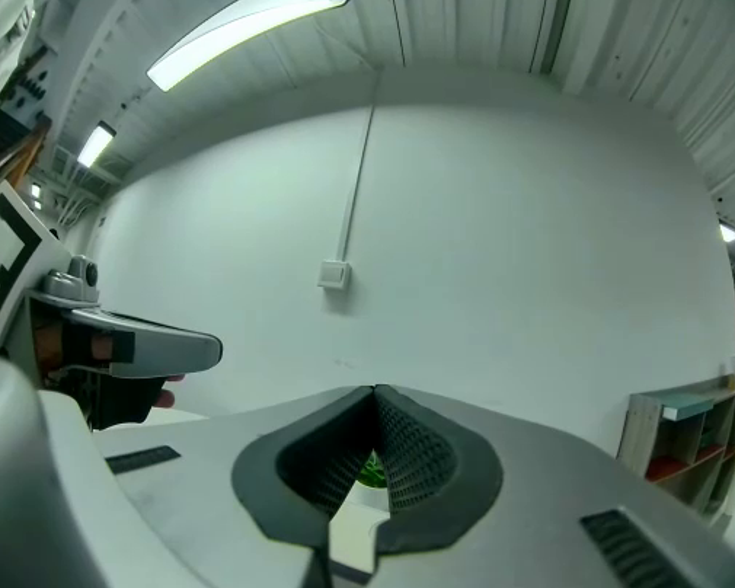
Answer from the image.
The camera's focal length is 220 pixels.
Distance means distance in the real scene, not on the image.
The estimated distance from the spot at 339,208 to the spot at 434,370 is 62.1 cm.
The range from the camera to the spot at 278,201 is 84.5 cm.
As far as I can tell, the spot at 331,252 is 73.1 cm from the camera.
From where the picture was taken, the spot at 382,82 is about 87.6 cm away.
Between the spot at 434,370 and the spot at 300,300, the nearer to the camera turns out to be the spot at 434,370.
